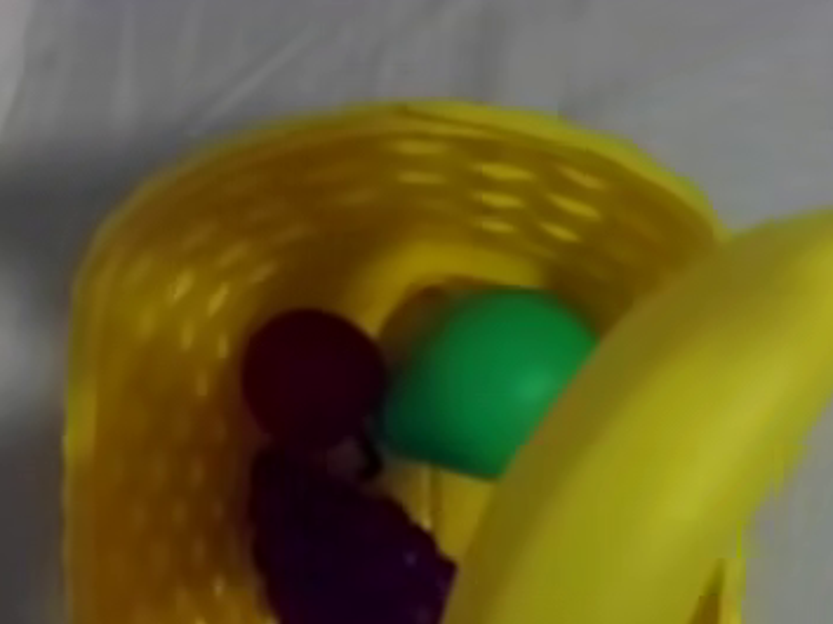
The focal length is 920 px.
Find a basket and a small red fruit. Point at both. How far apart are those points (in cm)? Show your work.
Basket: pixel (168, 347), depth ~ 28.0 cm
Small red fruit: pixel (311, 370), depth ~ 30.0 cm
Offset across the image ~ 4.5 cm
Depth offset = 30.0 - 28.0 = 2.0 cm
Straight-line distance = sqrt(offset across the image**2 + depth offset**2) = sqrt(4.5**2 + 2.0**2) = 4.9 cm
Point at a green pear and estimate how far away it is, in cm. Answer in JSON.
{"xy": [495, 380], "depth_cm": 28.8}
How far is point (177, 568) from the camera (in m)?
0.284
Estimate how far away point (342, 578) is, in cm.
28.7
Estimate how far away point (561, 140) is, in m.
0.242
